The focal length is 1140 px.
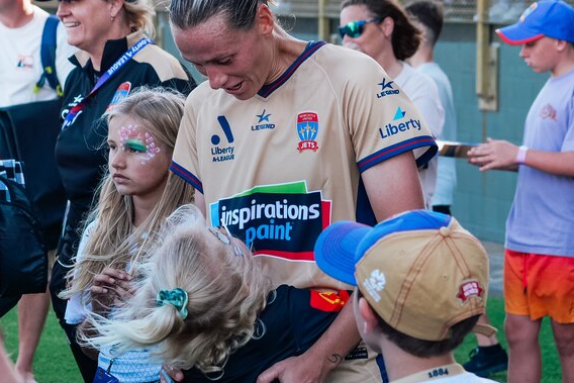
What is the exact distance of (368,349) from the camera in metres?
2.99

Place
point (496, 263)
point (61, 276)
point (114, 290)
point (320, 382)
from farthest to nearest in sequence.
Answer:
point (496, 263), point (61, 276), point (114, 290), point (320, 382)

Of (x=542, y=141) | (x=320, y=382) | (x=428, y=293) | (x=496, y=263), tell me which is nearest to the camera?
(x=428, y=293)

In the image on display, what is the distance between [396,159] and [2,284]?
104cm

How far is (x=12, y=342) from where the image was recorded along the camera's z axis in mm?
6952

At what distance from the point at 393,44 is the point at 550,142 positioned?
1.16m

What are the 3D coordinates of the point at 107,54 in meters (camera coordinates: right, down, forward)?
(-0.74, -0.56, 4.64)

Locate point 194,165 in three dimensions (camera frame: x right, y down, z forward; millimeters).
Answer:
(-269, -77, 3308)

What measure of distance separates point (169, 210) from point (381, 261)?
1.39m

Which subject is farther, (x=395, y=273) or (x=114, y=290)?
(x=114, y=290)

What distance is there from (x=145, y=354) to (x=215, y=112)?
73 cm

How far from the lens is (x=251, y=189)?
3.02 metres

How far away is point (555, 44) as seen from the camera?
5.39 m

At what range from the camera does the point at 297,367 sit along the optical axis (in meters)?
2.91

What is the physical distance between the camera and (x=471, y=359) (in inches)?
249

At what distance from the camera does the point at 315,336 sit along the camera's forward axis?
2969 mm

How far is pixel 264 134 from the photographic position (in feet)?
9.92

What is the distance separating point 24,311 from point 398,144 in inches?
135

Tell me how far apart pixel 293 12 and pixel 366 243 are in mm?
9593

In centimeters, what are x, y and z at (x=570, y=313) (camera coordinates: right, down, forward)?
(126, 54, 511)

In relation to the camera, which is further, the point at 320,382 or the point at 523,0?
the point at 523,0

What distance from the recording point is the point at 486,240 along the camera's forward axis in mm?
9947

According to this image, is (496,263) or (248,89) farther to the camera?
(496,263)
